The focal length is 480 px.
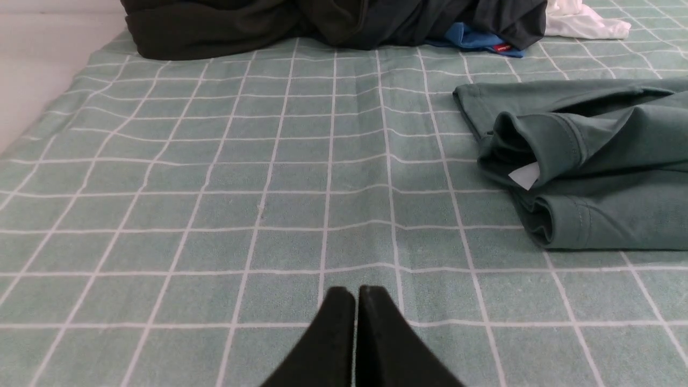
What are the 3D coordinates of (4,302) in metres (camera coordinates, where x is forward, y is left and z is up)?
(0.286, 0.201, -0.061)

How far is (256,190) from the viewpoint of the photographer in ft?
1.190

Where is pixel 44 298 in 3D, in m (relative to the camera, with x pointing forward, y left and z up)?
(0.288, 0.179, -0.058)

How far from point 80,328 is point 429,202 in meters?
0.230

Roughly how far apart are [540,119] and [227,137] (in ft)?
0.844

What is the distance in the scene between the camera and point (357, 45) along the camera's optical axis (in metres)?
0.559

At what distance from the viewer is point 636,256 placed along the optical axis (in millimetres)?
298

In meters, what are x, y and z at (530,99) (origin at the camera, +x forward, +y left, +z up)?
(0.447, -0.169, 0.092)

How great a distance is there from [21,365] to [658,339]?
1.088 ft

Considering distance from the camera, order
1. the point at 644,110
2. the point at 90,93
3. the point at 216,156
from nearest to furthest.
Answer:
the point at 644,110, the point at 216,156, the point at 90,93

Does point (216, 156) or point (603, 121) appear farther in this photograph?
point (216, 156)

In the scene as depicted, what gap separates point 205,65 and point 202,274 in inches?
12.57

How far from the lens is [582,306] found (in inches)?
10.65

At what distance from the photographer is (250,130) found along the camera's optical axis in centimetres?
43.4

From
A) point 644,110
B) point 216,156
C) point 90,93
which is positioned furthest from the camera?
point 90,93

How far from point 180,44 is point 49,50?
209 mm

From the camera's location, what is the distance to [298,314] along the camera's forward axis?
0.272m

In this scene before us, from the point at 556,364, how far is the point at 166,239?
0.804ft

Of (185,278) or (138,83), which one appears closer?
(185,278)

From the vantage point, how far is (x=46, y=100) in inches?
20.41

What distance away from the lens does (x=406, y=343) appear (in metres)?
0.087

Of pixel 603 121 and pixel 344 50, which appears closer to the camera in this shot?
pixel 603 121

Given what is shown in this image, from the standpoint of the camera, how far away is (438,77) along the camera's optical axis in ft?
1.642
